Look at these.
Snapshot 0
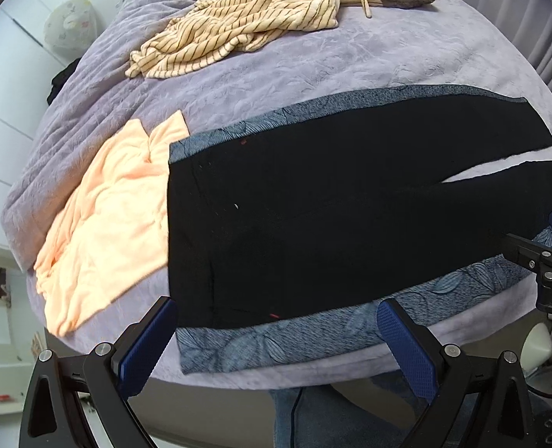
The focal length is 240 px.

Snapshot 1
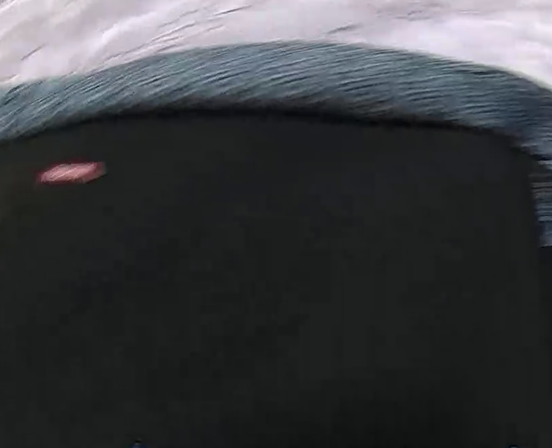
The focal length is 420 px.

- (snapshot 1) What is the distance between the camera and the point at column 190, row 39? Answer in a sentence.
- The point at column 190, row 39 appears at a camera distance of 191 millimeters.
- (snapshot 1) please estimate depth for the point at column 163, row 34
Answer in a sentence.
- Seen from the camera, the point at column 163, row 34 lies at a depth of 193 millimeters.
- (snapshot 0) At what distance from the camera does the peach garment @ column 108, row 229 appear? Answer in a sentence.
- Seen from the camera, the peach garment @ column 108, row 229 lies at a depth of 371 millimeters.
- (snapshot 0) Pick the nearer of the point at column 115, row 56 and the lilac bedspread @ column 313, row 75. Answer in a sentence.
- Depth-wise, of the point at column 115, row 56 and the lilac bedspread @ column 313, row 75, the nearer is the lilac bedspread @ column 313, row 75.
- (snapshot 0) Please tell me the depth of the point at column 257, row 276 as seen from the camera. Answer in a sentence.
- The camera sees the point at column 257, row 276 at a depth of 294 millimeters.
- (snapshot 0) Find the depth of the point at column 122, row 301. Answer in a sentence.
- The point at column 122, row 301 appears at a camera distance of 342 millimeters.
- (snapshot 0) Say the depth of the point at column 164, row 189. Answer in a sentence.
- The range from the camera to the point at column 164, row 189 is 371 millimeters.
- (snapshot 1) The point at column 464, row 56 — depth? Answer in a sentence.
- The estimated depth of the point at column 464, row 56 from the camera is 181 millimeters.
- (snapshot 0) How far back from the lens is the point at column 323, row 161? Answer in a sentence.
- The point at column 323, row 161 lies at roughly 319 millimeters from the camera.
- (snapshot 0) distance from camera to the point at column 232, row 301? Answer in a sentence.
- In camera coordinates, the point at column 232, row 301 has a depth of 295 millimeters.
